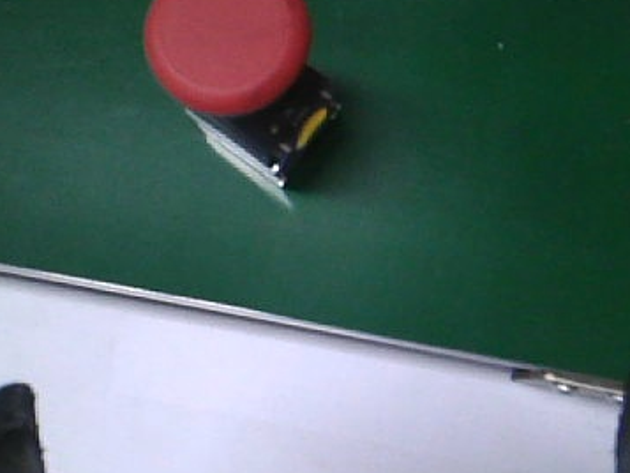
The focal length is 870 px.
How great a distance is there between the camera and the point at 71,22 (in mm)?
279

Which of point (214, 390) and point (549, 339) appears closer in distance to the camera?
point (549, 339)

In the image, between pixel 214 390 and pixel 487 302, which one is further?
pixel 214 390

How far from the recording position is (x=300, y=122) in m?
0.233

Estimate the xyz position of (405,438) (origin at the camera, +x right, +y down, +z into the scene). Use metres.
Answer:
(0.032, 0.072, 0.315)

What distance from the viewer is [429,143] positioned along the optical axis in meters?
0.264

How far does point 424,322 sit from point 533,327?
3.2cm

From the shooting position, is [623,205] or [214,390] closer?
[623,205]

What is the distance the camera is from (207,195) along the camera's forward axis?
0.266 m

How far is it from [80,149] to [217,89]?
3.67 inches

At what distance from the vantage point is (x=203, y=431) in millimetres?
322

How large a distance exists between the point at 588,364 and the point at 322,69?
11.9 cm

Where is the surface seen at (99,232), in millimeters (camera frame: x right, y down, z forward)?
(-66, -1, 267)

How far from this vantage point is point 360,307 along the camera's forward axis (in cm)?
25.7

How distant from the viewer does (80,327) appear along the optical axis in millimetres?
332

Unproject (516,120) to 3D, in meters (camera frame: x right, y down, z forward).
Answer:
(0.061, -0.035, 0.263)

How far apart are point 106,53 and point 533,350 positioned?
160 mm

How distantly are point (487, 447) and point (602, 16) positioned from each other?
0.152 m

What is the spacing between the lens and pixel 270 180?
0.263 meters

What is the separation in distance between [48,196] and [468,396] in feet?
0.529

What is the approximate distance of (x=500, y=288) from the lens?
255 millimetres
